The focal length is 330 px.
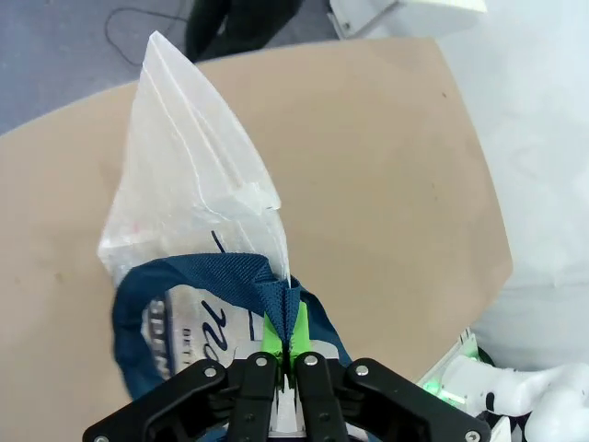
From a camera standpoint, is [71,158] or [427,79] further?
[427,79]

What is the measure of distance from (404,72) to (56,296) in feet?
2.244

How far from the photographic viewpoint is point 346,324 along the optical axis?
47.6cm

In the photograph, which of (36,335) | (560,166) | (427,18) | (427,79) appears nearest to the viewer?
(36,335)

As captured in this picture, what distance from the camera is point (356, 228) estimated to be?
0.499 m

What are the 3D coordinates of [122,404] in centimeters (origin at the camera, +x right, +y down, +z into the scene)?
(-20.0, 21.4, 33.2)

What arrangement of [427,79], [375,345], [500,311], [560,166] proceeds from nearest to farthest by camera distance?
1. [375,345]
2. [427,79]
3. [560,166]
4. [500,311]

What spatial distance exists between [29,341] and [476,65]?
150.6 cm

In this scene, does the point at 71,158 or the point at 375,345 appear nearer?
the point at 71,158

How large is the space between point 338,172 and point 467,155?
1.202ft

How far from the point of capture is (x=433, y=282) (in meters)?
0.566

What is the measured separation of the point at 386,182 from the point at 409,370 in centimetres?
32.9

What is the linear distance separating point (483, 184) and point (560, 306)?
907 millimetres

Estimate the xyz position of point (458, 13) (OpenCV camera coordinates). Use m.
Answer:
(0.676, -0.848, 1.002)

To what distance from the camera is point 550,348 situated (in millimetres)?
1127

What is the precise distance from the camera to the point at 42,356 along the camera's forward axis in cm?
29.7

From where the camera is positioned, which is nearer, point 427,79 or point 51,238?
point 51,238

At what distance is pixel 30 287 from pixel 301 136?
411mm

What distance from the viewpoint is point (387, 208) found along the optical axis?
531mm

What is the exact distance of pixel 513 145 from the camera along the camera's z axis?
1052 millimetres

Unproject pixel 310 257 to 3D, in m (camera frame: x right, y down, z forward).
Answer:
(0.032, 0.040, 0.461)

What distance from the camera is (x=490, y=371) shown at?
2.127 feet

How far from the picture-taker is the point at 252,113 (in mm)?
440
